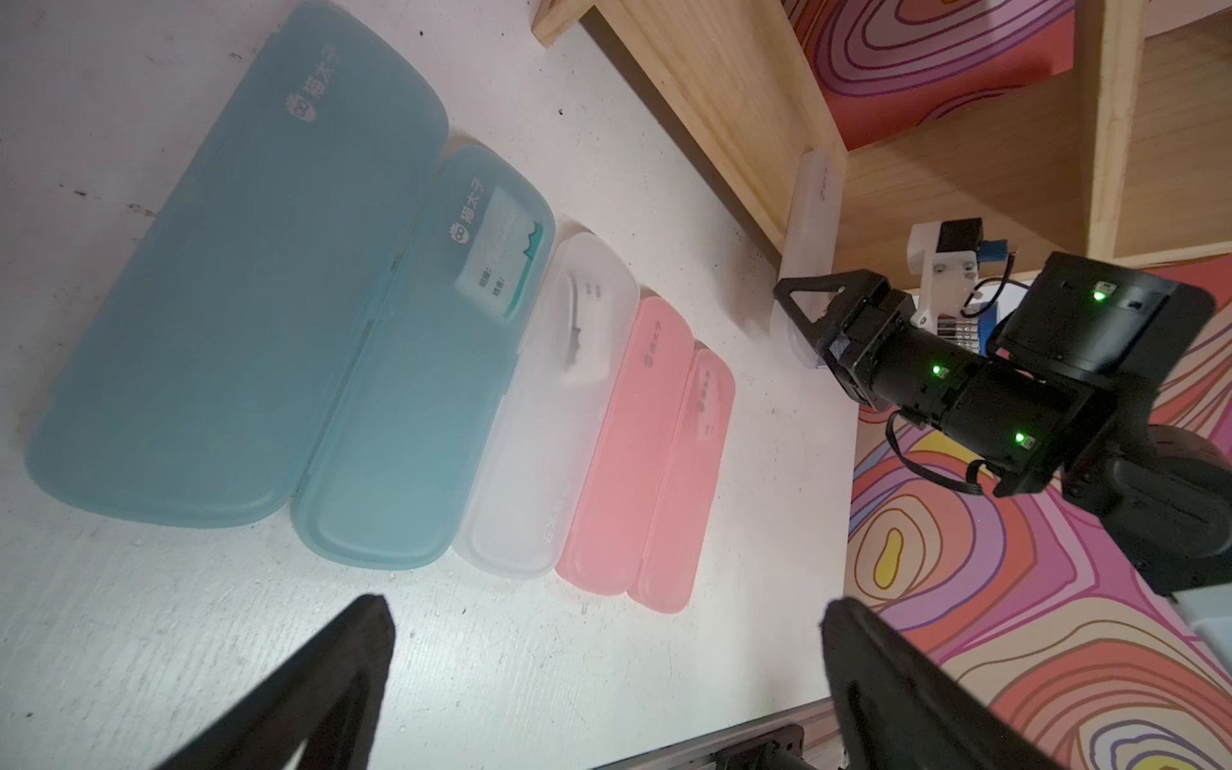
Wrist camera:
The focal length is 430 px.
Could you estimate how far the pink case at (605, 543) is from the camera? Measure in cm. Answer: 31.2 centimetres
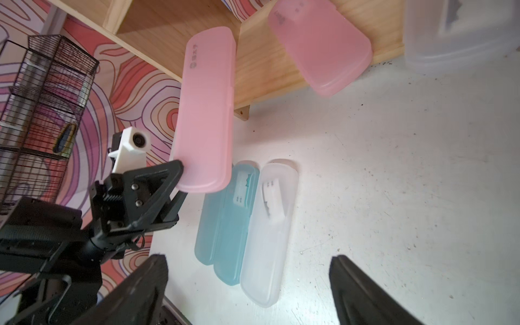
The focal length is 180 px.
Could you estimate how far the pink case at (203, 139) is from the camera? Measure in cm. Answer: 23.1 centimetres
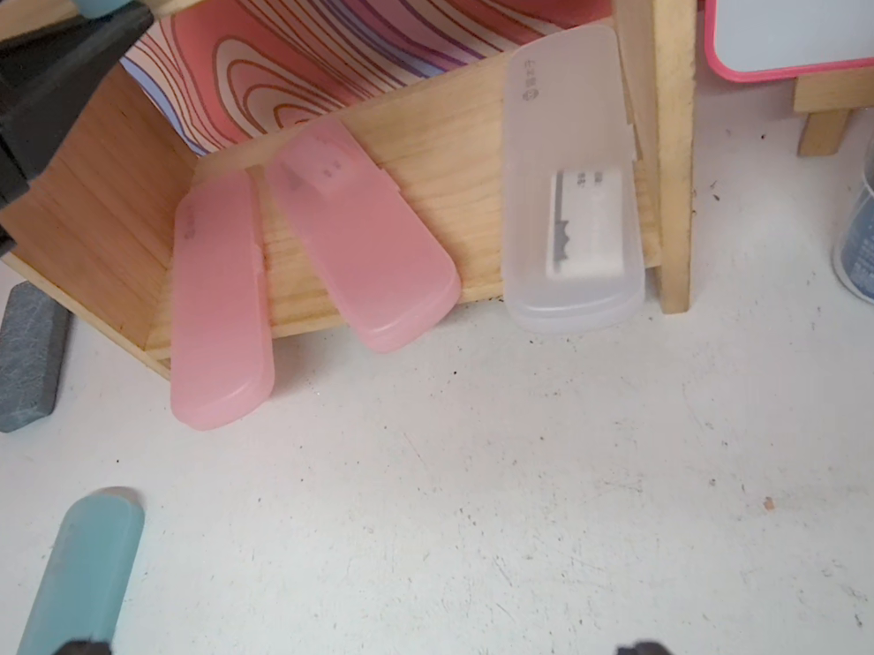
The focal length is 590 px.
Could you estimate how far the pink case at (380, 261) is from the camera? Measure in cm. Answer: 39.0 centimetres
